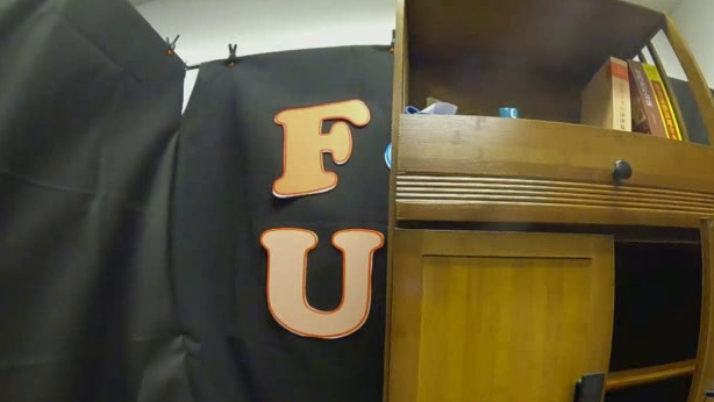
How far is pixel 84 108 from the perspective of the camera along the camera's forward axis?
2.155ft

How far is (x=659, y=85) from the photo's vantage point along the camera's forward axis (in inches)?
22.30

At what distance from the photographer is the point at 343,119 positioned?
3.491ft

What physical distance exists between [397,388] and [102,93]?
0.93 metres

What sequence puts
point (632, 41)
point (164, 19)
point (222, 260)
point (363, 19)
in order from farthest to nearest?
1. point (164, 19)
2. point (363, 19)
3. point (222, 260)
4. point (632, 41)

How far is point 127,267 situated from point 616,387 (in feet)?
3.20

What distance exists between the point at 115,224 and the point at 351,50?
953 mm

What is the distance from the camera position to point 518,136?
43.0cm

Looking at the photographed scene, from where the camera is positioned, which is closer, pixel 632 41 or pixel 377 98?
pixel 632 41

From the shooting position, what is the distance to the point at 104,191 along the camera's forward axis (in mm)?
707

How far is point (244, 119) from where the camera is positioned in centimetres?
111.2

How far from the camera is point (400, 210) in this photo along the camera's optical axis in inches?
16.40

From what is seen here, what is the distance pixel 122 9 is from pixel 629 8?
49.07 inches

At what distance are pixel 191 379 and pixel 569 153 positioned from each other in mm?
1008

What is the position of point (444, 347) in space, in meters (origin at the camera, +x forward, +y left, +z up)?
(0.380, -0.098, -0.187)

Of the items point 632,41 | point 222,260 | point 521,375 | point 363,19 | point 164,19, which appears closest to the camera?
point 521,375

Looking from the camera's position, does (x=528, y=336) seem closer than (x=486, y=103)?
Yes

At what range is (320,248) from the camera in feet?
3.13

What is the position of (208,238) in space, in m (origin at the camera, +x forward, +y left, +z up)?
(0.973, 0.414, -0.109)

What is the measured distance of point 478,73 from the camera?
88.2 cm

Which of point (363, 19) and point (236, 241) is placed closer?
point (236, 241)

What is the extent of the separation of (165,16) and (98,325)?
8.570ft

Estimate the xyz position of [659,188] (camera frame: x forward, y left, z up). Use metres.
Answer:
(0.378, -0.402, 0.034)
